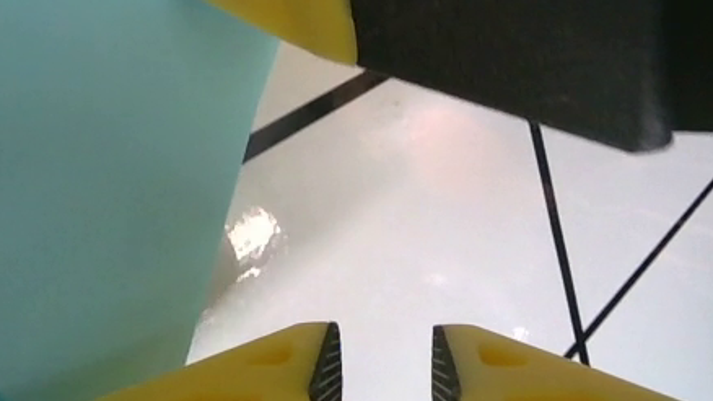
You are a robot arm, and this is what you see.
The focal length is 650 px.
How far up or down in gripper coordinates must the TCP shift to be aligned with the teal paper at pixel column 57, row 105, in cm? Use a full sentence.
The up/down move of the end effector in its own frame that lines it up with the teal paper at pixel column 57, row 105 is 3.5cm up.
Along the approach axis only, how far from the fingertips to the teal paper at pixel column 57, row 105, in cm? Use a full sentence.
The remaining forward travel before the fingers are even with the teal paper at pixel column 57, row 105 is 1.0cm.
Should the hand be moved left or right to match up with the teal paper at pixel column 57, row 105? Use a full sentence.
To line up with the teal paper at pixel column 57, row 105, the gripper must shift left.
